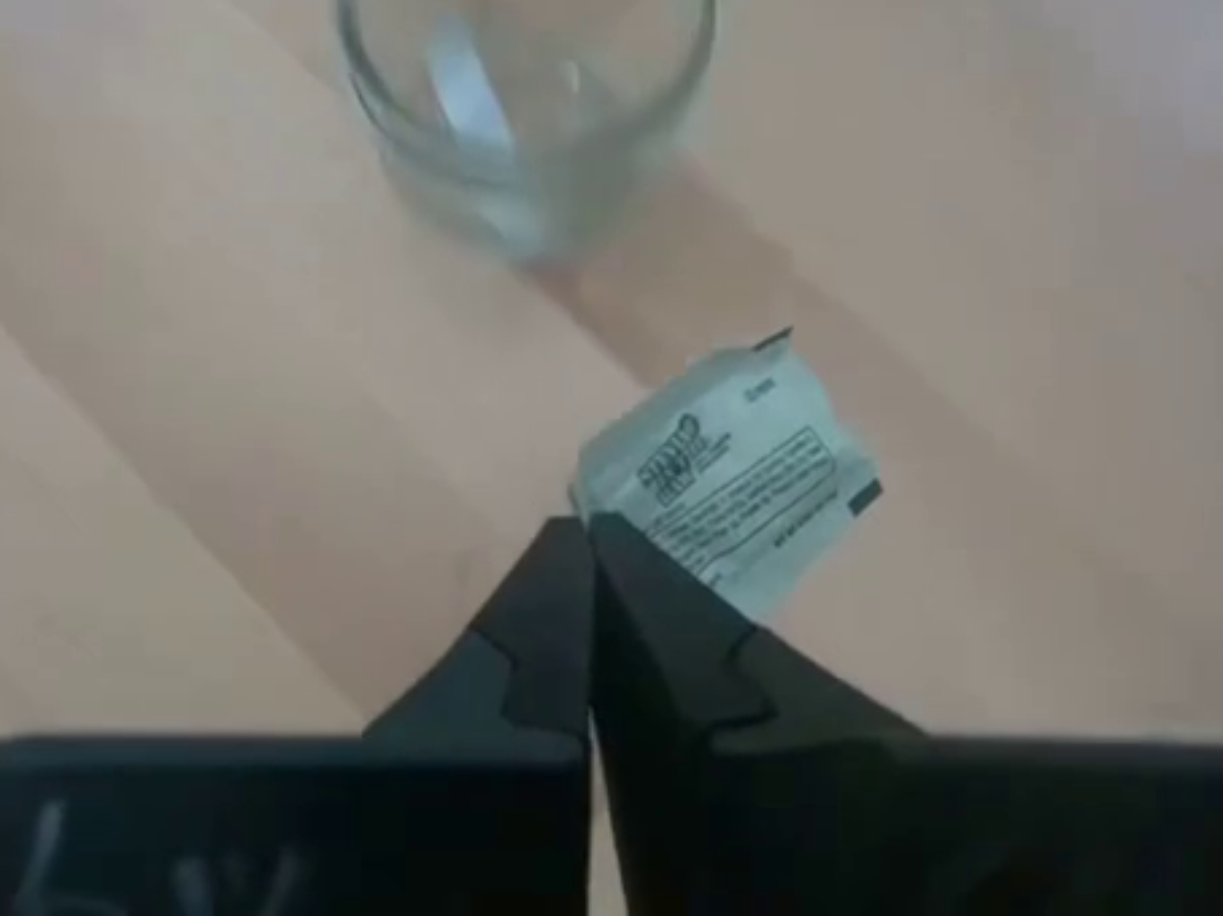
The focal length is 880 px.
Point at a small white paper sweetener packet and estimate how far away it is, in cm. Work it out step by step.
Position in the image: (732, 495)
Opposite edges: (658, 389), (795, 580)
Span in the image = sqrt((795 - 658)^2 + (580 - 389)^2) = 235 px
True span: about 3.3 cm
Depth = focal length * true span / span in the image = 880 * 3.3 / 235 = 12.4 cm
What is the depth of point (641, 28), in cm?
22.7
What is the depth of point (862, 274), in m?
0.212
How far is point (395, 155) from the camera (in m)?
0.217
